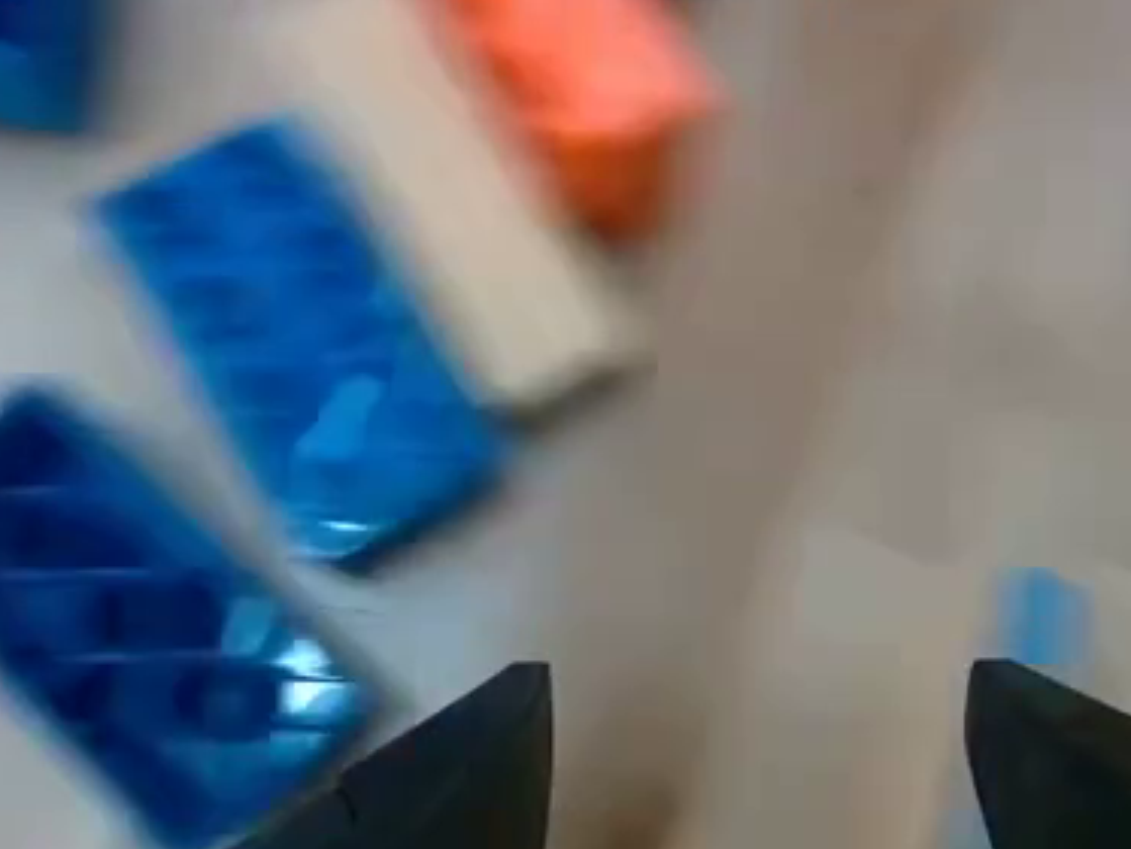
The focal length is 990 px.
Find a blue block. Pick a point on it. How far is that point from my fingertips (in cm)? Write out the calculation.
Where the fingertips would meet: at (757, 712), depth ≈ 11.0 cm
Blue block: at (101, 601), depth ≈ 13.4 cm
Ahead = object depth - fingertip depth = 13.4 - 11.0 = 2.4 cm
Right of the fingertips ≈ -8.8 cm
Down from the fingertips ≈ -1.1 cm
Straight-line distance = √(ahead² + right² + down²) = √(2.4² + (-8.8)² + (-1.1)²) = 9.2 cm
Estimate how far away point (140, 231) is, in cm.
14.4
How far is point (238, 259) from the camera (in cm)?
14.6
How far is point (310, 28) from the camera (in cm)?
15.7
